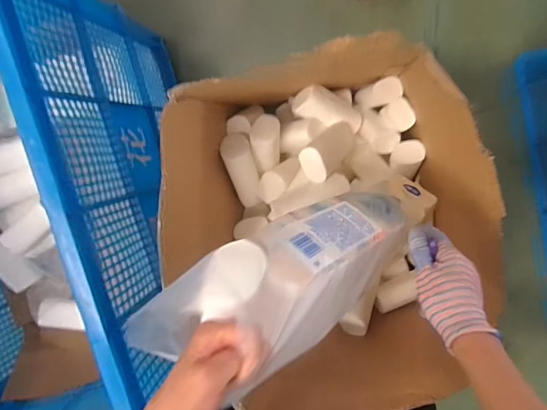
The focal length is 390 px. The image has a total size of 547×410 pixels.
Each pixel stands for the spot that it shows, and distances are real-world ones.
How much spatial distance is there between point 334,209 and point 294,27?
2.125 ft

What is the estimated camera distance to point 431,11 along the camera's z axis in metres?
0.840

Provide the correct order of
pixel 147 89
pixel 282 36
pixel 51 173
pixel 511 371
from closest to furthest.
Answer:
1. pixel 511 371
2. pixel 51 173
3. pixel 147 89
4. pixel 282 36

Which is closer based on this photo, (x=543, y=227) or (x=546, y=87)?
(x=546, y=87)

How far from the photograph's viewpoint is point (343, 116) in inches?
29.70

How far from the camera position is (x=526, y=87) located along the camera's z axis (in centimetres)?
81.4

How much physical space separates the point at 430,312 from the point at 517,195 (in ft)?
2.341

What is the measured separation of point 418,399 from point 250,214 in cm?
44.3

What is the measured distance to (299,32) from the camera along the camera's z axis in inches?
38.23

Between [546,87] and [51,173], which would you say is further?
[546,87]

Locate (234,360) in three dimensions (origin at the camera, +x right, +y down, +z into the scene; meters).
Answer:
(-0.025, 0.119, 0.331)

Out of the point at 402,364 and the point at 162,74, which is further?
the point at 162,74

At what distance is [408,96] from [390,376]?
49.1cm

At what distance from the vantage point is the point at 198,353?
0.331 m

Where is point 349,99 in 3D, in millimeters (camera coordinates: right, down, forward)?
(170, -231, 818)

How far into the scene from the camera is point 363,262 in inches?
18.95

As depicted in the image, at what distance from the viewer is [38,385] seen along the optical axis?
1.139m

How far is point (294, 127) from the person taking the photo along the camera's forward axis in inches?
30.01

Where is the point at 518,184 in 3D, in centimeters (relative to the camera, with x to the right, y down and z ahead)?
(62.9, -4.9, 90.5)

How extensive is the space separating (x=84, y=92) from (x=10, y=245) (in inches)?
21.02

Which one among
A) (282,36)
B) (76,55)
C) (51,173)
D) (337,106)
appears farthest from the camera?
(282,36)

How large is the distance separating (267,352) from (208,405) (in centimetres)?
5.5

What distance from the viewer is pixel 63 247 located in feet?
1.783
